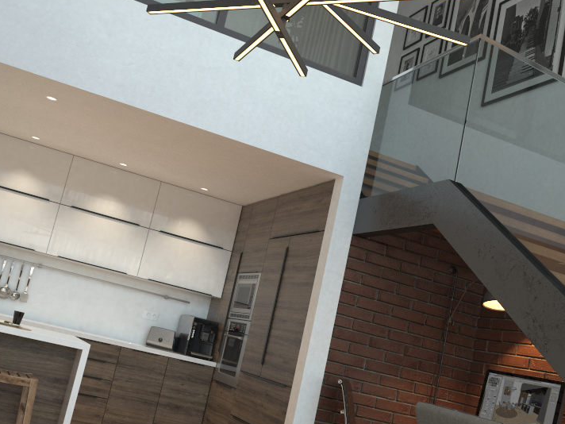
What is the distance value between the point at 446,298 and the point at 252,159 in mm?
1801

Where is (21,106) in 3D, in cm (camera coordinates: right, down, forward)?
(-195, -79, 516)

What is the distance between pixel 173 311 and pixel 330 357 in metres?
2.46

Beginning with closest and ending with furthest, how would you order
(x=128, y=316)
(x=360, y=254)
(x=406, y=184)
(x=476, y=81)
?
1. (x=476, y=81)
2. (x=406, y=184)
3. (x=360, y=254)
4. (x=128, y=316)

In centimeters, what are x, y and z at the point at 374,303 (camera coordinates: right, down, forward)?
(66, 66, 515)

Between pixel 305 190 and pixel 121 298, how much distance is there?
2287mm

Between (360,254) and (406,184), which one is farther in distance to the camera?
(360,254)

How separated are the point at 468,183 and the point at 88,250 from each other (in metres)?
3.68

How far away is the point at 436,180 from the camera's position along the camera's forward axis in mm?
4435

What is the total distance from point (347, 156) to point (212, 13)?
4.63 ft

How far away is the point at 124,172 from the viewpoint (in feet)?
21.6

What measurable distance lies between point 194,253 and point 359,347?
2292 millimetres

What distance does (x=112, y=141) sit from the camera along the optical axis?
562 cm

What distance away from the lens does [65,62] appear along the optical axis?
4413mm

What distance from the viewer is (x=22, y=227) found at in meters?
6.17

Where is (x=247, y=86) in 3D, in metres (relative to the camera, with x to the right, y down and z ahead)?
(-0.24, -0.88, 4.91)

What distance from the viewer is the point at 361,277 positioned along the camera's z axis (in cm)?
515

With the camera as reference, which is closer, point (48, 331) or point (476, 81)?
point (476, 81)

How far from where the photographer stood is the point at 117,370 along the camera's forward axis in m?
6.13

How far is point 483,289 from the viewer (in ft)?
18.2

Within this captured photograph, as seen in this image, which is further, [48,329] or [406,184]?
[48,329]

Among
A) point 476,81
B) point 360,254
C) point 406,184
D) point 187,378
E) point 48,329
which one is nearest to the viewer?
point 476,81

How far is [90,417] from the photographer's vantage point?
6.00m
